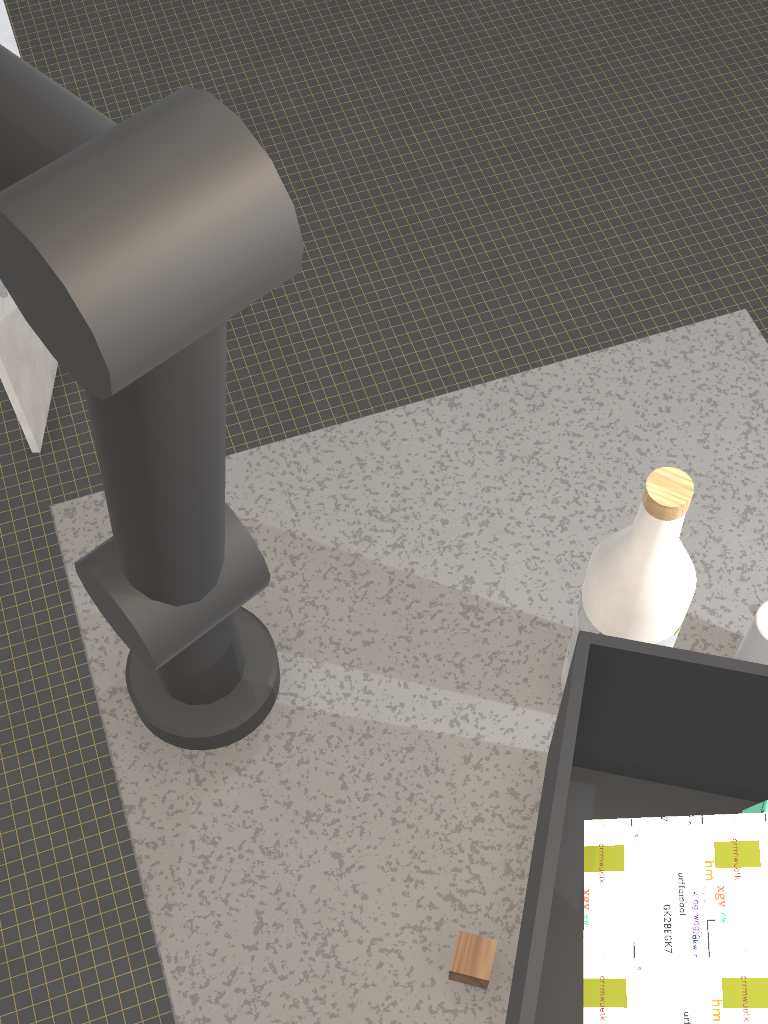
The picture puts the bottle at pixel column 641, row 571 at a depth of 885 mm.
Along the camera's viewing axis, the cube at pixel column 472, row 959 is 945 mm out.
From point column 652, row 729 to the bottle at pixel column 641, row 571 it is 140 mm.
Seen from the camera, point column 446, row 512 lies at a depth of 1176 mm.
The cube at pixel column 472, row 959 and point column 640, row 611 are 279 mm apart.
